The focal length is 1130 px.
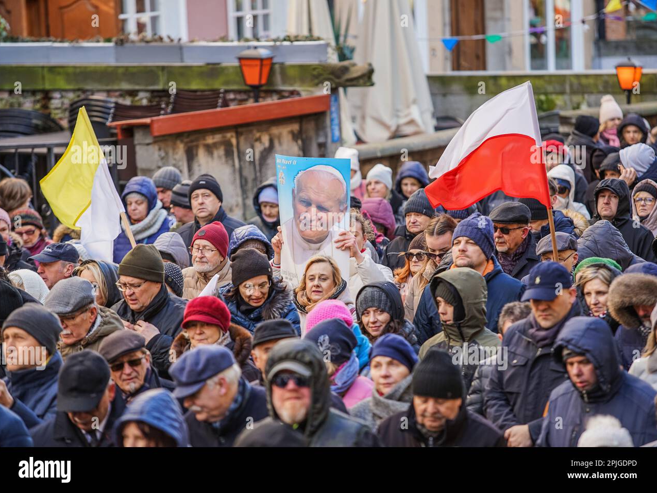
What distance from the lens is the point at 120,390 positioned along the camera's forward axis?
200 inches

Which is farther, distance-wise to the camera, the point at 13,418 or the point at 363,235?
the point at 363,235

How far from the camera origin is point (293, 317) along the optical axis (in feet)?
21.4

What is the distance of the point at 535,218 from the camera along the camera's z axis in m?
8.23

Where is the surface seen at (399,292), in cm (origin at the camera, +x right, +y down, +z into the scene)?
(42, 27, 669)

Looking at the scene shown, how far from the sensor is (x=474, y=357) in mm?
5727

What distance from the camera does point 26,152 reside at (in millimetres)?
11959

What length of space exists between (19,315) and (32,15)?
588 inches

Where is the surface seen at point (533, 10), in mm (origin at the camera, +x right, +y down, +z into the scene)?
(4266, -4904, 23612)

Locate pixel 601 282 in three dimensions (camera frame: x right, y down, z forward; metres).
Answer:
(1.47, 0.20, 6.12)

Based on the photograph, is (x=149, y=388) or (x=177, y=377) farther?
(x=149, y=388)

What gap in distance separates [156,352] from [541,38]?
1859 centimetres

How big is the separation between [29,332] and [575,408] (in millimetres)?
2475

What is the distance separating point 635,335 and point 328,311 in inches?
61.1

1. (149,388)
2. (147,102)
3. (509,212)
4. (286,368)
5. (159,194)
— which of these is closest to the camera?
(286,368)

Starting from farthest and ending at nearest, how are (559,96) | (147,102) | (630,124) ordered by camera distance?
(559,96)
(147,102)
(630,124)

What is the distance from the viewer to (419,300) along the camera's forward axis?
6789 millimetres

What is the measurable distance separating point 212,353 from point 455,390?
0.99 metres

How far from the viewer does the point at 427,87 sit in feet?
53.2

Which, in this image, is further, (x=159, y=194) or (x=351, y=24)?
(x=351, y=24)

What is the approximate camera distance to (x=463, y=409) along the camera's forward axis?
465 cm

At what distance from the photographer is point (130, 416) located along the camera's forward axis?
14.1 ft

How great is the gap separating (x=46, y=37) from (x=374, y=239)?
11342 millimetres
